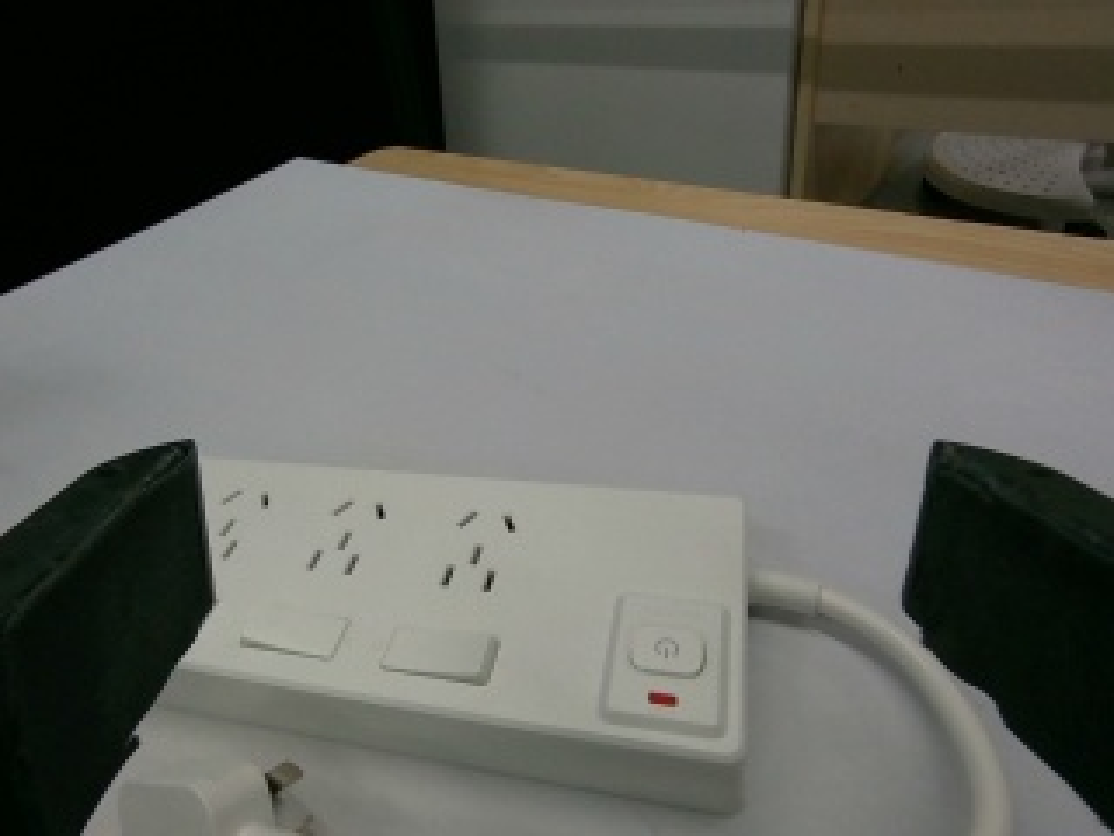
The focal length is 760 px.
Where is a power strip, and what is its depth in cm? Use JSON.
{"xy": [478, 621], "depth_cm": 20.7}
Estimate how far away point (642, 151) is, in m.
1.553
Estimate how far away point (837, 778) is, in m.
0.183
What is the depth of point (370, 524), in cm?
24.4
